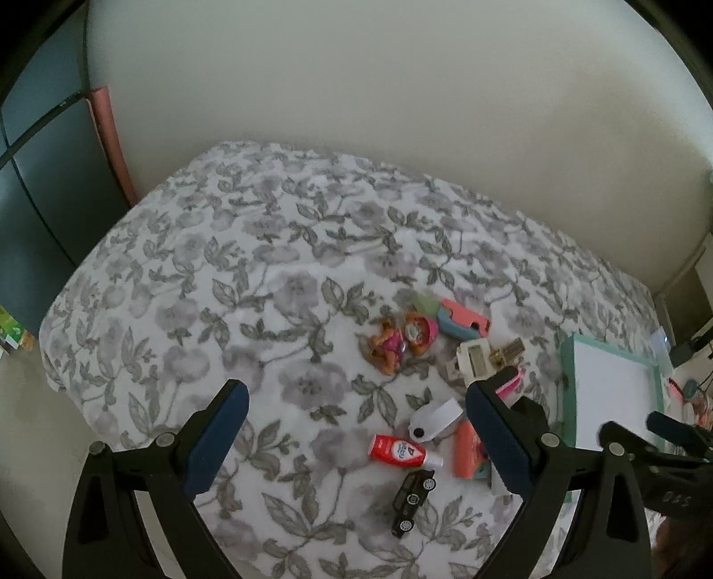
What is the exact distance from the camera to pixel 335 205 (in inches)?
17.57

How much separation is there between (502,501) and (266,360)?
1.021ft

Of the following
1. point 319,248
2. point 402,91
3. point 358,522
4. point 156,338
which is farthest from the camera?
point 402,91

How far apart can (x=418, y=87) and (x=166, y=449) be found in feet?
2.041

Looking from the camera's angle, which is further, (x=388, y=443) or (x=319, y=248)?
(x=319, y=248)

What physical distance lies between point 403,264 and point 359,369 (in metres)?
0.162

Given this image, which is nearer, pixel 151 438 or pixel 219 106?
pixel 151 438

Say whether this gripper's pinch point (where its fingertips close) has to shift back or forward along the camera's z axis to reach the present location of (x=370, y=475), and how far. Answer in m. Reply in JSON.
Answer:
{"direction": "forward", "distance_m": 0.099}

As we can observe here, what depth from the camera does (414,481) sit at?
0.675ft

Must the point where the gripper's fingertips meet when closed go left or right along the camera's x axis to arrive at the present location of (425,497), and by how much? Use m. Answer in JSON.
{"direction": "right", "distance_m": 0.062}

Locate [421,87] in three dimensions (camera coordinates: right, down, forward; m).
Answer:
(0.133, -0.436, 0.407)

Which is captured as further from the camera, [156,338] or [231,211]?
[231,211]

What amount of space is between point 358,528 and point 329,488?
51mm

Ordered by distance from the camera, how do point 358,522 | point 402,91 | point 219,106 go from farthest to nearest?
point 219,106
point 402,91
point 358,522

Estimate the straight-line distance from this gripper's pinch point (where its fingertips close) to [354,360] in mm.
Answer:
169

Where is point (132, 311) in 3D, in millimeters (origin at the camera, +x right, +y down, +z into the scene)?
(-332, 8, 307)

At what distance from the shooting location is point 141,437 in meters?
0.219

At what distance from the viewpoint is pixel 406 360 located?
0.301 meters

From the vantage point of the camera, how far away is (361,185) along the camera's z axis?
48.7 centimetres

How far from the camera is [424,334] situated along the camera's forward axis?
0.942 ft

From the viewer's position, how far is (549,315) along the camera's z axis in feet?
1.133

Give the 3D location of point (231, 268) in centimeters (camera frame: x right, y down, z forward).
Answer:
(-17.6, -5.3, 35.8)

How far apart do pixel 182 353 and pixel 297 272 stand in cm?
18.6

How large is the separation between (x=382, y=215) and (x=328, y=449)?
1.174 ft

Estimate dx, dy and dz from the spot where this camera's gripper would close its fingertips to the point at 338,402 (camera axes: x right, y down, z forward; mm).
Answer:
(-17, 65, 139)

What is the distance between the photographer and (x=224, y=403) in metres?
0.087

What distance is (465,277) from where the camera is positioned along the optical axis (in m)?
0.369
